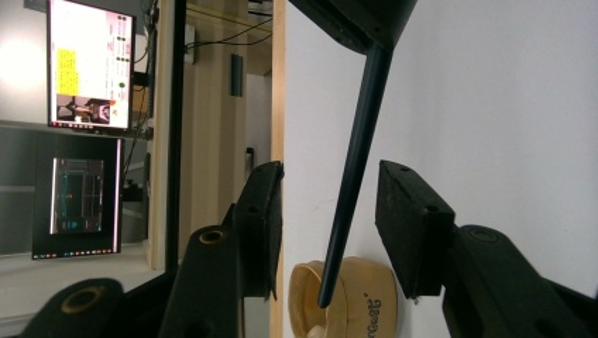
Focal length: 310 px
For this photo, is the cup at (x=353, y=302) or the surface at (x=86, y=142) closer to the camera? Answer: The cup at (x=353, y=302)
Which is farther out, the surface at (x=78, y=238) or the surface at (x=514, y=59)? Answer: The surface at (x=78, y=238)
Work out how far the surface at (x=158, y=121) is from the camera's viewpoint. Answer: 1.36 m
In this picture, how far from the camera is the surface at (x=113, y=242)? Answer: 1.67 m
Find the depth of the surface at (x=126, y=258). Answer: 1.57 m
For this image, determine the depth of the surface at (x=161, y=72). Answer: 1.37 m
